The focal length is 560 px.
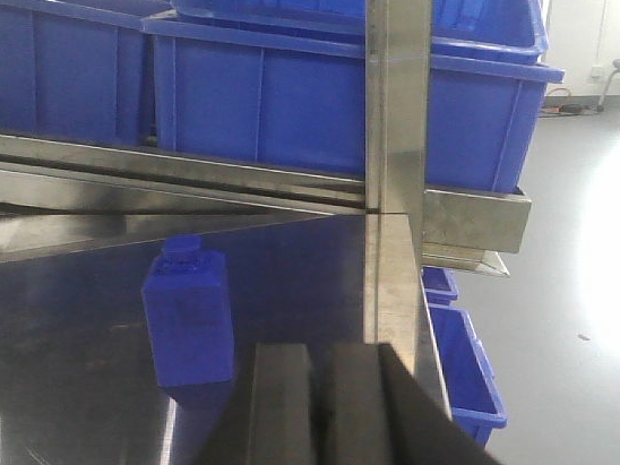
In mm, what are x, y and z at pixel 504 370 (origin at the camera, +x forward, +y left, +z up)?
(1572, -542, -386)

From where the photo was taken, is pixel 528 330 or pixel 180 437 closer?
pixel 180 437

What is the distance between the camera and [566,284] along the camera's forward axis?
2.006 metres

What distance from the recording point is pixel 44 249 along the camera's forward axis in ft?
1.794

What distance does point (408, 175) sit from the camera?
58.0 centimetres

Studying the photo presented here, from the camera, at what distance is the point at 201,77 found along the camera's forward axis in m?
0.637

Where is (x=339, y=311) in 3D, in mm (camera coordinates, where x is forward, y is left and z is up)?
(418, -23, -59)

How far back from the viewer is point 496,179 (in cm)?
64.5

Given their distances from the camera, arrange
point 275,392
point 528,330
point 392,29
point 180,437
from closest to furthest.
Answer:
point 275,392 < point 180,437 < point 392,29 < point 528,330

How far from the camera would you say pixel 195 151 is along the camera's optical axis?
0.670 metres

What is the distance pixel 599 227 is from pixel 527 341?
3.299 ft

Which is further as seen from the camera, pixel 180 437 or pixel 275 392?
pixel 180 437

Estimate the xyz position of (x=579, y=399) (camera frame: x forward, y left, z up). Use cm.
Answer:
(145.4, -69.6, -43.2)

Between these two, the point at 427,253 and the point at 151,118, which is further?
the point at 151,118

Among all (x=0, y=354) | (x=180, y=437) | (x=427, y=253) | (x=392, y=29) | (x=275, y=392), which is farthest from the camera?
(x=427, y=253)

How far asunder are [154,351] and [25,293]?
0.191 metres

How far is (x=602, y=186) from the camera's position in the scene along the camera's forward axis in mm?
2928

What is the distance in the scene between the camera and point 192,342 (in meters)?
0.332

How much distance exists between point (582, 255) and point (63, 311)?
2.178 metres

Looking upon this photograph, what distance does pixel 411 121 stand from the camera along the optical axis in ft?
1.830

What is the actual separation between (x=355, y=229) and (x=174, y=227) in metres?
0.188

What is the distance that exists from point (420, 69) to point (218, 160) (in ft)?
0.823

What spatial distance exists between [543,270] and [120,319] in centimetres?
197.3
